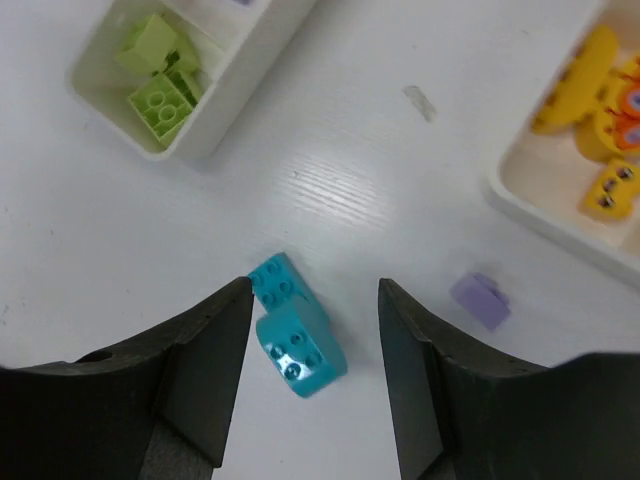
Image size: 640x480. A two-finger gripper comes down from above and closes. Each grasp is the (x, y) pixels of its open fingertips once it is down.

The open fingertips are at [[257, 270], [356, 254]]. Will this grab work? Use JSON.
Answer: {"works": false, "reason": "misses"}

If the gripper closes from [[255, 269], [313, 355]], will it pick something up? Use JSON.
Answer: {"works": false, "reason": "finger_hits_object"}

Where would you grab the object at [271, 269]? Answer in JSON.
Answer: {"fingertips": [[256, 340], [334, 310]]}

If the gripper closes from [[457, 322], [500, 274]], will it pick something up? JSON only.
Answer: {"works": true}

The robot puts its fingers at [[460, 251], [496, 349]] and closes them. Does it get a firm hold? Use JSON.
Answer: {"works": true}

